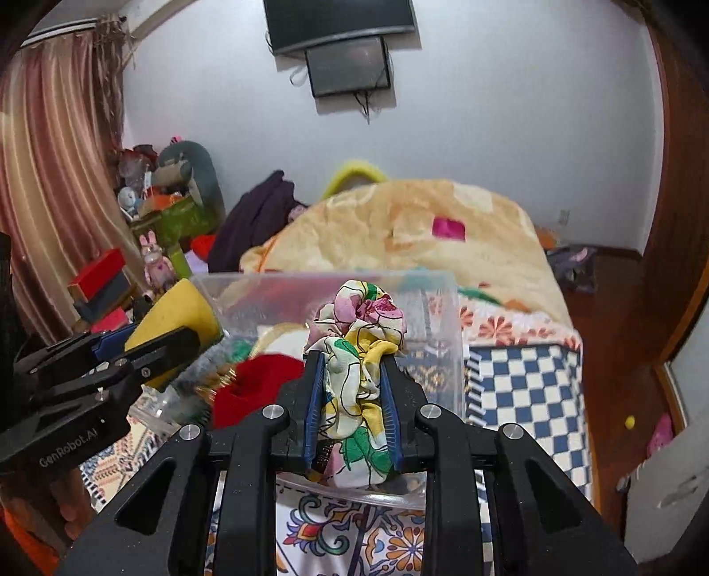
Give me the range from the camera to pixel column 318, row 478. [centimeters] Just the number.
8.6
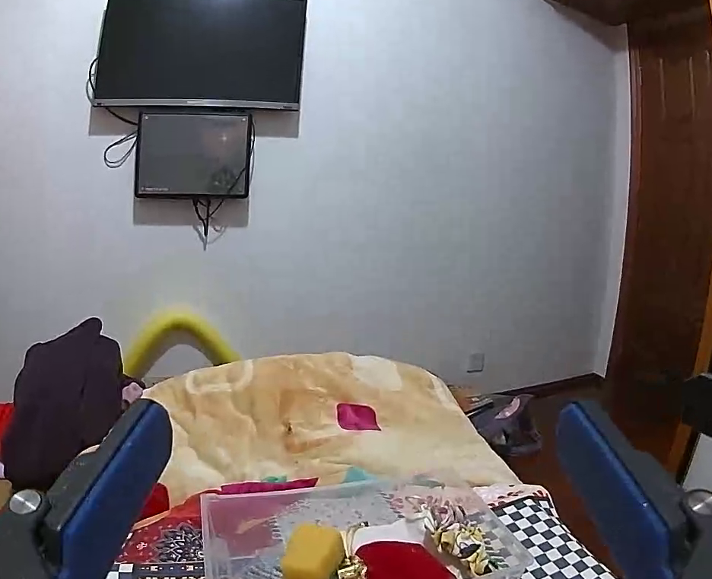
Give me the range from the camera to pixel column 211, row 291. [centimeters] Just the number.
163.7
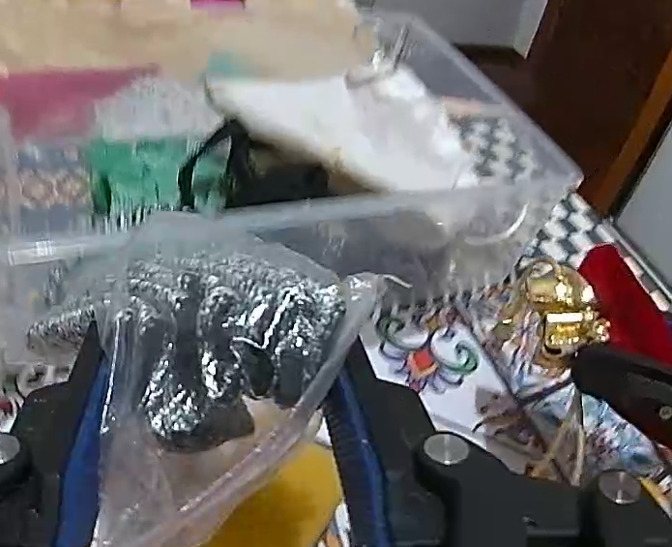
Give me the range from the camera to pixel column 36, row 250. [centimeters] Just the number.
15.1
